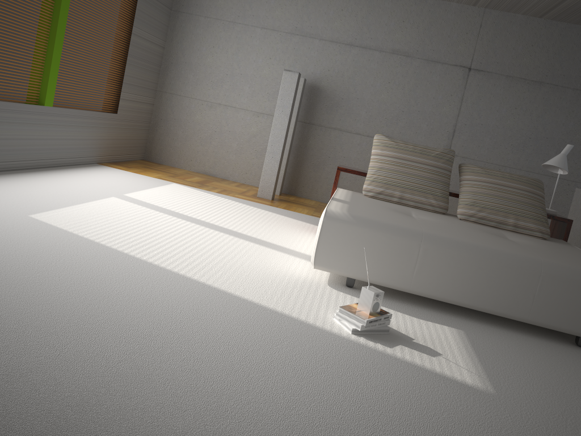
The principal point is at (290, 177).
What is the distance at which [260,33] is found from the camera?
7378mm

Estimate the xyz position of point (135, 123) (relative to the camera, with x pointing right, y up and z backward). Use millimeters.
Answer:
(-2237, 783, -7230)

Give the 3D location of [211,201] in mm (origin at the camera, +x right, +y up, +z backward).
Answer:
(-878, -261, -5602)

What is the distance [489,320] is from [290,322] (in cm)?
160

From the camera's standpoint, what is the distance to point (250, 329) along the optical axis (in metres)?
2.46

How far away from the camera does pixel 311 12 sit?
7.25 m

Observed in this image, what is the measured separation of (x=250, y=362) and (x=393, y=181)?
9.19 ft

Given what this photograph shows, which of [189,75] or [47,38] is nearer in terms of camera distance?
[47,38]

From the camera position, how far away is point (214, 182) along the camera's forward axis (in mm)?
7057

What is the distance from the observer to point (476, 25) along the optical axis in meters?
6.93

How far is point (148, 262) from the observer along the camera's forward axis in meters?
3.11

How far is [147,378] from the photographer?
185cm

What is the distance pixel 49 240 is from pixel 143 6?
4.48 m

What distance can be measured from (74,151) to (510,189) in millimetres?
4723

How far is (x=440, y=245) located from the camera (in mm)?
3308

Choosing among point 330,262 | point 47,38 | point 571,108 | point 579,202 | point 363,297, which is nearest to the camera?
point 363,297

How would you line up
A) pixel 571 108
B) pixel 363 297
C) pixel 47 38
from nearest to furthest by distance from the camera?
1. pixel 363 297
2. pixel 47 38
3. pixel 571 108

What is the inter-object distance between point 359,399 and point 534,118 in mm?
6023

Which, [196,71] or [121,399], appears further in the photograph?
[196,71]

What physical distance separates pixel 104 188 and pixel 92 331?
313cm

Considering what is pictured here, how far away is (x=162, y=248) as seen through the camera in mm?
3454

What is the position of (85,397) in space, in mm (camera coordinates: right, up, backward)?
(-675, -725, -1655)

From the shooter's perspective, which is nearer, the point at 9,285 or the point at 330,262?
the point at 9,285
